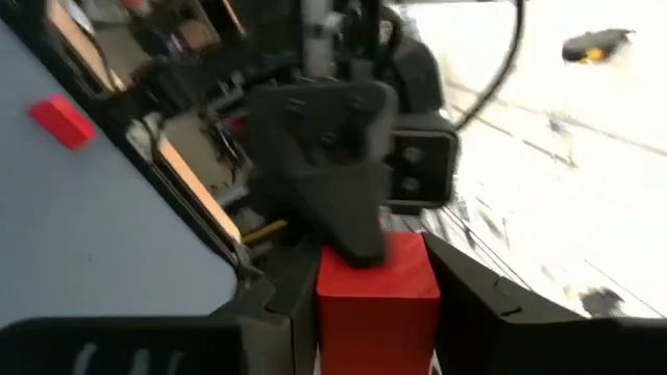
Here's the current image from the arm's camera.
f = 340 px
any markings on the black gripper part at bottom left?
Yes, there are a few short pale streaks on it.
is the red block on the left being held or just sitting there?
It's just sitting on the blue-grey surface, with nothing holding it.
What distance separates the spot at 169,69 from the camera?
0.48 metres.
Does the spot at 505,224 appear deeper in the image than the block located at 376,286?
Yes.
Compute the depth of the spot at 641,36 in camera coordinates.
2.09 metres.
distance from camera to the spot at 53,159?
0.38 metres.
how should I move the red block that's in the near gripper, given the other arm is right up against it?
Keep the grip steady and wait for the other arm to clear before moving the block.
